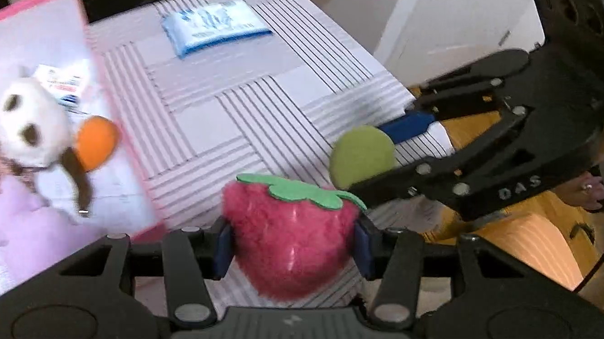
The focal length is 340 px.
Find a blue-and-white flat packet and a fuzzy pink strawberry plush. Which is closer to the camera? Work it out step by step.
Blue-and-white flat packet: pixel (214, 31), depth ≈ 40.6 cm
Fuzzy pink strawberry plush: pixel (289, 242), depth ≈ 11.9 cm
Depths: 11.9 < 40.6
Closer to the camera: fuzzy pink strawberry plush
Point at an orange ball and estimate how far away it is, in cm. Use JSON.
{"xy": [98, 144], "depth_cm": 27.4}
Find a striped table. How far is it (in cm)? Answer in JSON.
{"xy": [241, 101], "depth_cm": 37.1}
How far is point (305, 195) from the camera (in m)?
0.135
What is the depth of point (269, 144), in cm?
34.4
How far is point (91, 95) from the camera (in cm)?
32.1
